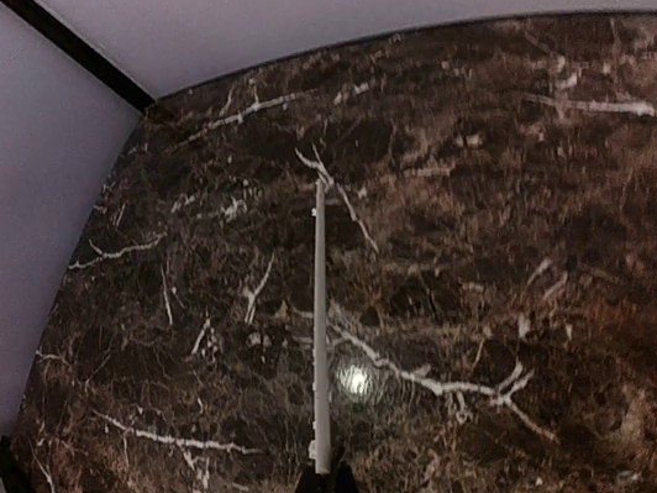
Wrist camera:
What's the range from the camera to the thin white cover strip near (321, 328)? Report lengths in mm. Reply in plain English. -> Judging by eye, the thin white cover strip near (321, 328) is 319mm from the camera.
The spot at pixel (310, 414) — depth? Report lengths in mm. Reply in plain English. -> The depth of the spot at pixel (310, 414) is 303mm.
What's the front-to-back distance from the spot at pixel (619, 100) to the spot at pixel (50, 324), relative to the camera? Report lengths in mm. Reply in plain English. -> The camera's distance to the spot at pixel (50, 324) is greater than its distance to the spot at pixel (619, 100) by 322mm.
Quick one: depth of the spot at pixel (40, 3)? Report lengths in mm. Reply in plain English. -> Judging by eye, the spot at pixel (40, 3) is 561mm from the camera.
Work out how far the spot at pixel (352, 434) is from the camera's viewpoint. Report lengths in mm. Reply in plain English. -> The distance from the camera to the spot at pixel (352, 434) is 280mm.
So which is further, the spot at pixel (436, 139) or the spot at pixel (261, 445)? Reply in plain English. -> Given the spot at pixel (436, 139) and the spot at pixel (261, 445), the farther one from the lens is the spot at pixel (436, 139).
